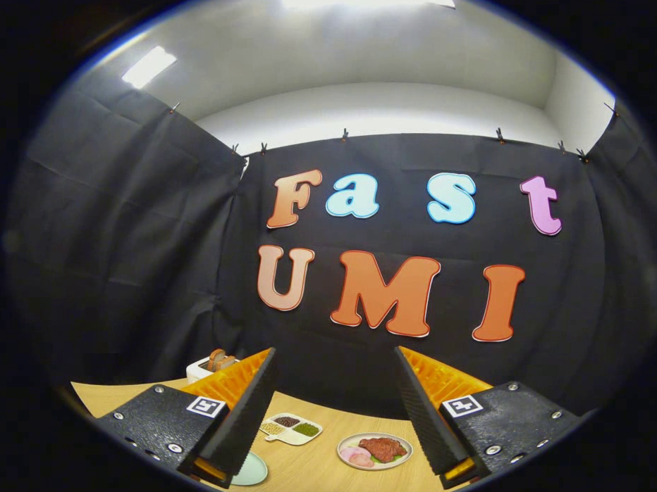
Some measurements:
Q: How far back from the lens is the surface at x=488, y=119?
A: About 0.81 m.
Q: Guess how far the surface at x=184, y=338 is from the lens.
A: About 0.94 m.
Q: What distance separates the surface at x=235, y=101 from the surface at x=233, y=169?
A: About 1.18 m.
Q: Is the surface at x=189, y=111 or is the surface at x=233, y=169 the farther one from the camera?
A: The surface at x=189, y=111.
Q: For the surface at x=149, y=232 and the surface at x=235, y=101, which is farther from the camera?
A: The surface at x=235, y=101.
Q: Find the depth of the surface at x=201, y=121.
A: About 1.98 m.
